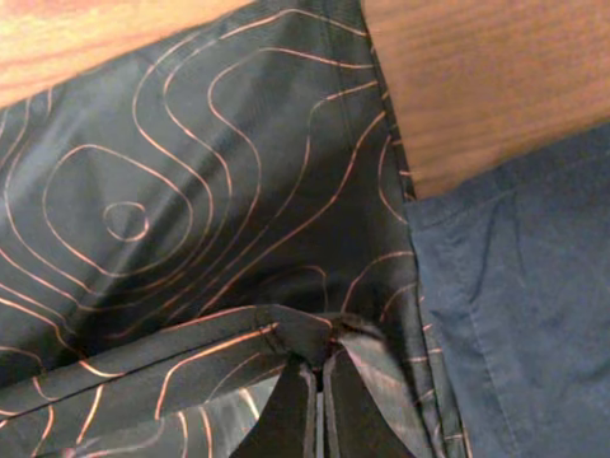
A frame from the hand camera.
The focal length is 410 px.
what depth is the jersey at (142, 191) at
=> Looks like 210 millimeters.
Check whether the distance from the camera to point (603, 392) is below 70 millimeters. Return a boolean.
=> false
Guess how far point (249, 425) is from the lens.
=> The depth is 200 millimeters.
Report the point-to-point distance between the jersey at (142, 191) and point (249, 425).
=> That's roughly 127 millimeters.
